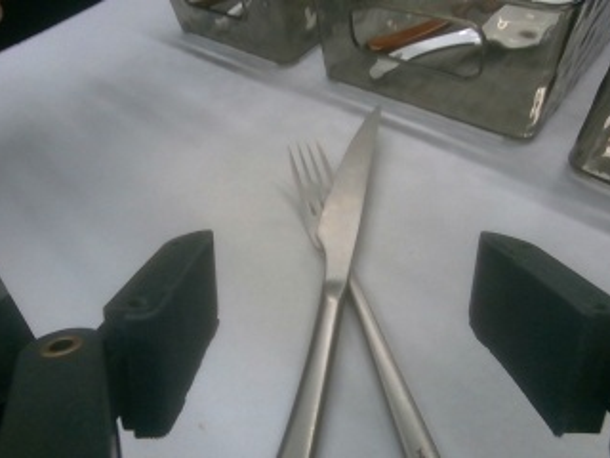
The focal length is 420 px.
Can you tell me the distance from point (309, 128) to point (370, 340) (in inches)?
5.97

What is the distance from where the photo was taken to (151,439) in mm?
168

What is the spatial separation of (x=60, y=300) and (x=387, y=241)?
17.6 centimetres

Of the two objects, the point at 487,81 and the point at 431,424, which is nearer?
the point at 431,424

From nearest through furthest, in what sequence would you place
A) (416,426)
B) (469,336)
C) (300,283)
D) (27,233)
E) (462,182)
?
(416,426)
(469,336)
(300,283)
(462,182)
(27,233)

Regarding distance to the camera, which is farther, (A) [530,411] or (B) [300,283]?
(B) [300,283]

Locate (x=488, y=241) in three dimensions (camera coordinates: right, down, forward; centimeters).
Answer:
(4.2, 0.3, 9.4)

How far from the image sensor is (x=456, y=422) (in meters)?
0.152

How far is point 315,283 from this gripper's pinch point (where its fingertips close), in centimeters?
9.0

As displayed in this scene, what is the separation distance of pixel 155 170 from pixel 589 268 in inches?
9.80

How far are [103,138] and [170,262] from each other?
0.868 feet

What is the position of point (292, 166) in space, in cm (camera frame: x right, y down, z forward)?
(-0.7, -3.8, 25.2)

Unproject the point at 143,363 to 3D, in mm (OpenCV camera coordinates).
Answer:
(-26, 22, 68)

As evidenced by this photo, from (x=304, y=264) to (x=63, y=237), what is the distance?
152 millimetres

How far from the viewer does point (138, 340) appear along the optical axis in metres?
0.066

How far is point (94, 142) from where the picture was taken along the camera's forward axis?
30.6 cm

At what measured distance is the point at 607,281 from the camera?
174mm

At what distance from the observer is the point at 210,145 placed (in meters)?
0.279

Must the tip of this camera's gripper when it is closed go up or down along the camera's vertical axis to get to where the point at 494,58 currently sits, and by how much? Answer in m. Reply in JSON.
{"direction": "up", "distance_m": 0.091}

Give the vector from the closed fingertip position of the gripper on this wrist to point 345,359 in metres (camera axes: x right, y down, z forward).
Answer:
(0.008, 0.048, 0.062)

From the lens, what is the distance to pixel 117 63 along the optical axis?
0.375 metres

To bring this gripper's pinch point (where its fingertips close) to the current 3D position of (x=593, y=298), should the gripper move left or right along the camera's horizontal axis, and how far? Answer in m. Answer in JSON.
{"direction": "right", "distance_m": 0.040}

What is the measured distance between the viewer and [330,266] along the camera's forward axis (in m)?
0.197

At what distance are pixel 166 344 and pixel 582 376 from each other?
7.0 centimetres

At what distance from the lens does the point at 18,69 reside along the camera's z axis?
1.317ft

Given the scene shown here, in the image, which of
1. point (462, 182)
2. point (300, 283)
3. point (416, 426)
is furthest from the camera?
point (462, 182)

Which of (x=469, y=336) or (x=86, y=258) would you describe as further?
(x=86, y=258)
